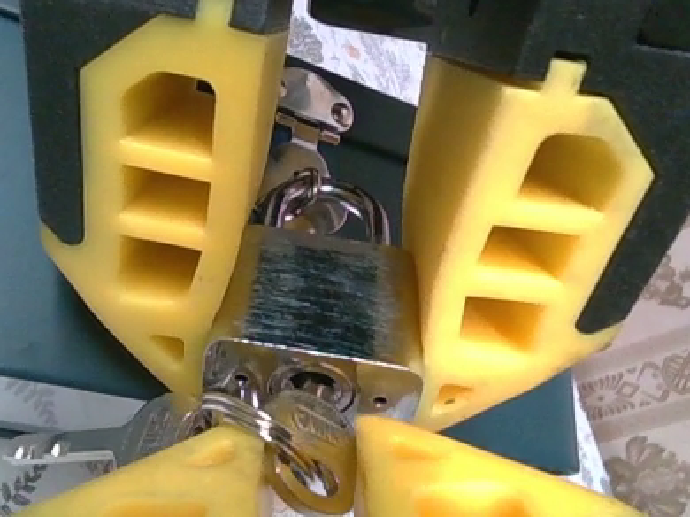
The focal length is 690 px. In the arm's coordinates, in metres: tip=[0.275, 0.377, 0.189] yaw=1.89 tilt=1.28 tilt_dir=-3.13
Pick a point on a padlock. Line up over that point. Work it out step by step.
Padlock: at (319, 316)
Where the gripper would land: (311, 450)
Error right in the image ~ -0.007 m
Error up in the image ~ 0.015 m
Image right, in the arm's axes = (cos(yaw), sin(yaw)) = (cos(1.89), sin(1.89)) = (-0.314, 0.949)
Image up, in the arm's axes = (-sin(yaw), cos(yaw)) = (-0.949, -0.314)
Move = error right * image right + error up * image up = -0.007 * (-0.314, 0.949) + 0.015 * (-0.949, -0.314) = (-0.012, -0.011) m
Target = tip + move = (0.275, 0.377) + (-0.012, -0.011) = (0.263, 0.366) m
Length of the move = sqrt((-0.012)**2 + (-0.011)**2) = 0.016 m
Lined up before the move (within 0.02 m)? 0.016 < 0.02, so yes
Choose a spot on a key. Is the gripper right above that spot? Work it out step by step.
Key: at (165, 418)
Where the gripper would land: (311, 450)
Error right in the image ~ -0.011 m
Error up in the image ~ 0.007 m
Image right, in the arm's axes = (cos(yaw), sin(yaw)) = (cos(1.89), sin(1.89)) = (-0.314, 0.949)
Image up, in the arm's axes = (-sin(yaw), cos(yaw)) = (-0.949, -0.314)
Move = error right * image right + error up * image up = -0.011 * (-0.314, 0.949) + 0.007 * (-0.949, -0.314) = (-0.003, -0.013) m
Target = tip + move = (0.275, 0.377) + (-0.003, -0.013) = (0.272, 0.364) m
Length of the move = sqrt((-0.003)**2 + (-0.013)**2) = 0.013 m
Lined up (within 0.02 m)? 0.013 < 0.02, so yes
